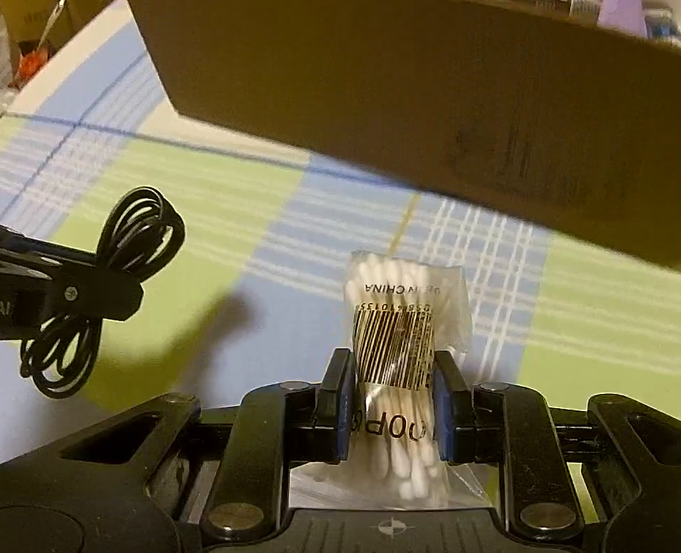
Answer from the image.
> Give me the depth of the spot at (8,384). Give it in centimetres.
25 cm
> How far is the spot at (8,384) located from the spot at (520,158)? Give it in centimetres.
30 cm
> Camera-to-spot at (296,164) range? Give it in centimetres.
31 cm
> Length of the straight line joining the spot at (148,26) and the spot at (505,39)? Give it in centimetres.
23 cm
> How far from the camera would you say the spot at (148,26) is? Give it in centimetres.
29 cm
